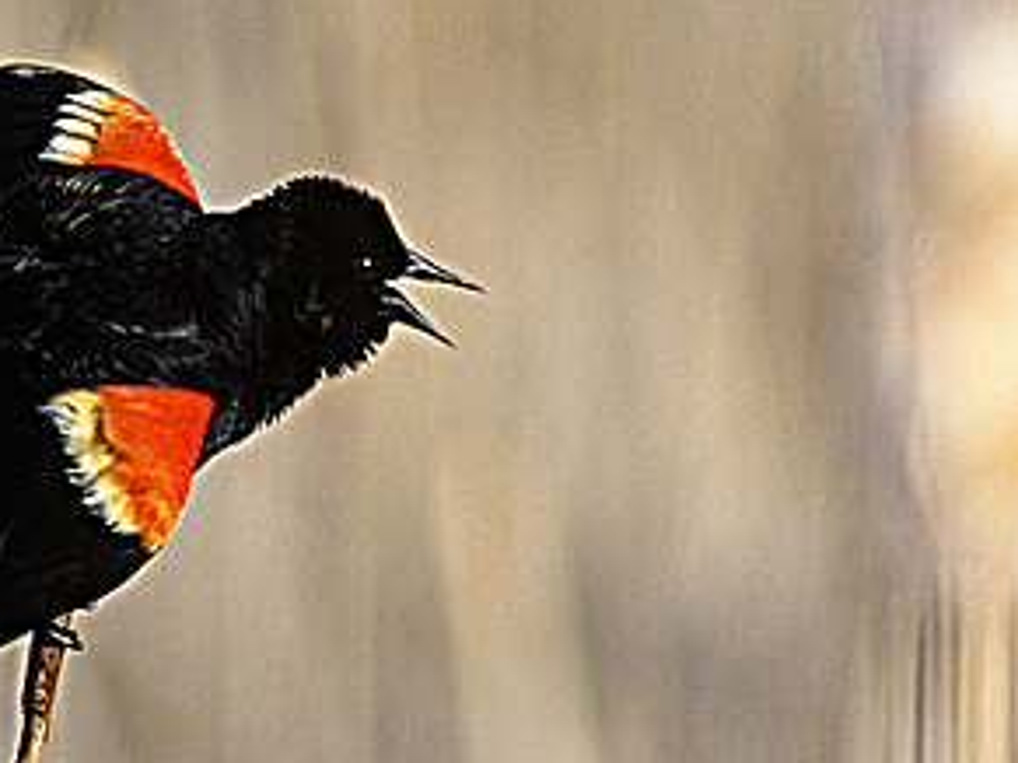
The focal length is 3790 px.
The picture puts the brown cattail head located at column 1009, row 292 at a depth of thirty-nine inches.
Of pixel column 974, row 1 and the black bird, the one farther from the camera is pixel column 974, row 1.
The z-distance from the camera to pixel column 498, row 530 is fifty-two inches.
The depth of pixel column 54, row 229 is thirty inches.
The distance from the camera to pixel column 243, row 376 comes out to thirty inches.
